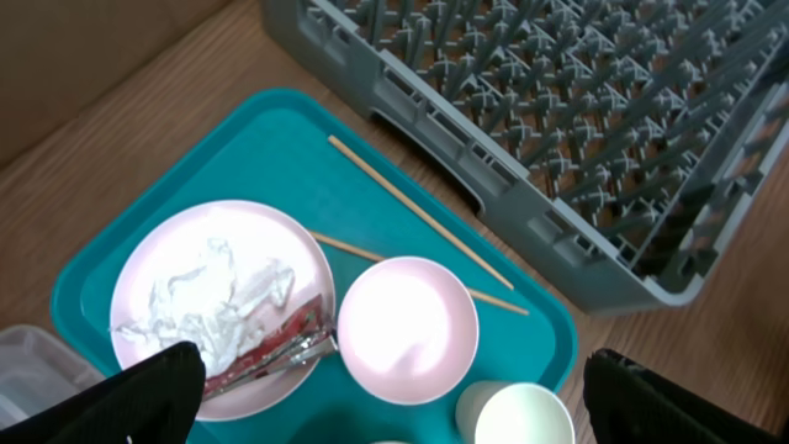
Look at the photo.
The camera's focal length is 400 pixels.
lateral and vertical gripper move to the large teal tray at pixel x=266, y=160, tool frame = 0.129 m to the left and 0.049 m down.
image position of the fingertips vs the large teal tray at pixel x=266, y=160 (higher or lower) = Lower.
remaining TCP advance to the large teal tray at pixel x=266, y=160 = 0.318 m.
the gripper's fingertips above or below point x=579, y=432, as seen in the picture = Above.
